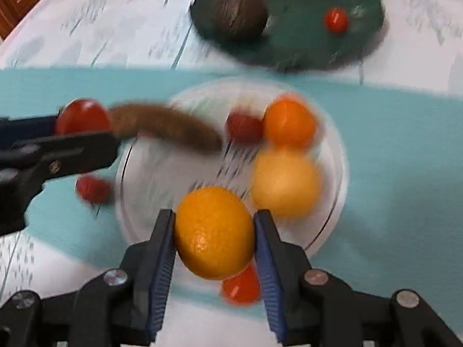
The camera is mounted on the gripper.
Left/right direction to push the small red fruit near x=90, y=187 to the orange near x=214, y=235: right.
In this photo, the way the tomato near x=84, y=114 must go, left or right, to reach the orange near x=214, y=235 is right.
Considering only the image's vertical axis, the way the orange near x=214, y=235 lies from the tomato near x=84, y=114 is down.
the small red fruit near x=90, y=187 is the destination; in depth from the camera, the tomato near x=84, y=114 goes farther
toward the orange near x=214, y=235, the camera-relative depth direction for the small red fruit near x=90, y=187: closer
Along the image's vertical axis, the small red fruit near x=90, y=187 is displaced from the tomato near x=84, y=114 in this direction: down.
